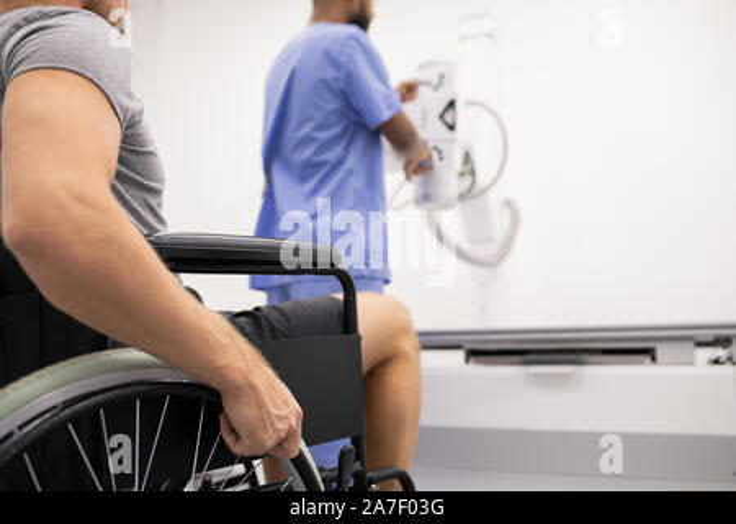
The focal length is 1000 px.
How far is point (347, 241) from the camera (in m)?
2.630
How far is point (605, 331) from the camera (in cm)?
300.4
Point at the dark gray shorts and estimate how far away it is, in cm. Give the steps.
Position in the image: (291, 320)
Edge pixels: (234, 325), (342, 315)
Apparent span = √((342 − 234)² + (325 − 315)²) = 108 px
Physical span ≈ 19.4 cm
Distance = focal length × physical span ÷ apparent span = 1000 × 19.4 ÷ 108 = 179.6 cm
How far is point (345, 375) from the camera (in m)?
1.795
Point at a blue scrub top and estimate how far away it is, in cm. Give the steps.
Position in the image: (327, 148)
Edge pixels: (308, 279), (327, 23)
Apparent span = √((327 − 308)² + (279 − 23)²) = 257 px
Physical span ≈ 68.7 cm
Distance = focal length × physical span ÷ apparent span = 1000 × 68.7 ÷ 257 = 267.3 cm
